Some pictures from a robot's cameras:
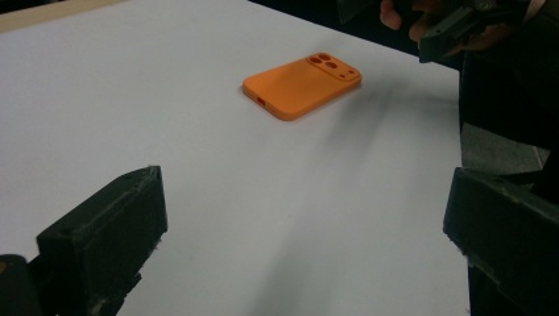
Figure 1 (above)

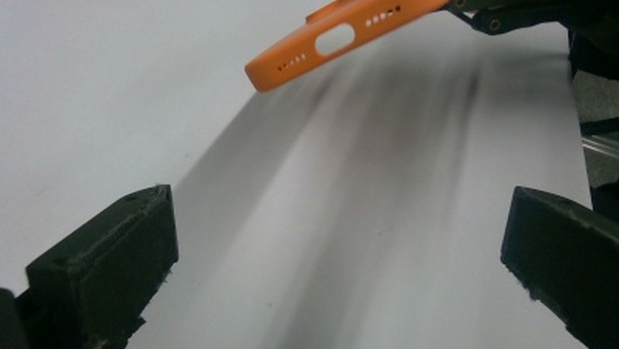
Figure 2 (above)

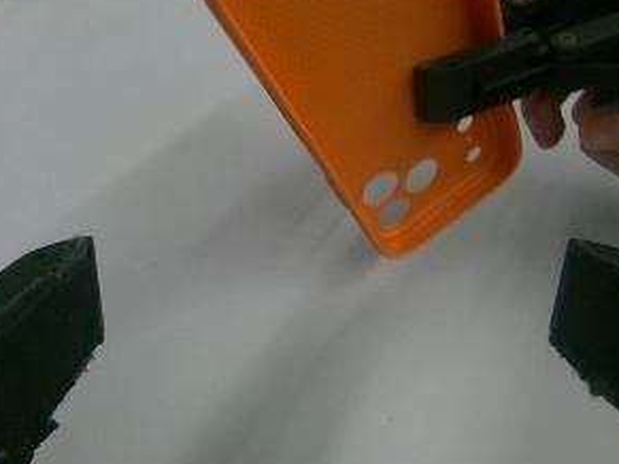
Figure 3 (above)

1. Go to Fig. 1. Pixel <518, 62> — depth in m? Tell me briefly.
Around 0.304 metres.
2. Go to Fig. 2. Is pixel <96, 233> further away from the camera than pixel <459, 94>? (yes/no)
no
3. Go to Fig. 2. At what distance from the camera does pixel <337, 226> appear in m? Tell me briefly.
Estimated at 0.189 metres.
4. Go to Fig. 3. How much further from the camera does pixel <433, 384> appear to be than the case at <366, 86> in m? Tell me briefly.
Around 0.060 metres, I think.
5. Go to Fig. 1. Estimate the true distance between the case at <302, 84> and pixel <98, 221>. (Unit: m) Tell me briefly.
Looks like 0.282 metres.
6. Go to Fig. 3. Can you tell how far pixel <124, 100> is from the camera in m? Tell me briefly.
Somewhere near 0.276 metres.
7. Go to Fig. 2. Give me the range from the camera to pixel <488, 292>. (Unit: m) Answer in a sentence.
That's 0.177 metres.
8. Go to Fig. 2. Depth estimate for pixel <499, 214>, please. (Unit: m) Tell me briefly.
0.208 metres.
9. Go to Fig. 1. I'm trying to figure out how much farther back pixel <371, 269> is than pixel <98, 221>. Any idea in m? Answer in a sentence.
Depth difference is 0.128 metres.
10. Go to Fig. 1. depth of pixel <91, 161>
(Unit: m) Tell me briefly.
Somewhere near 0.209 metres.
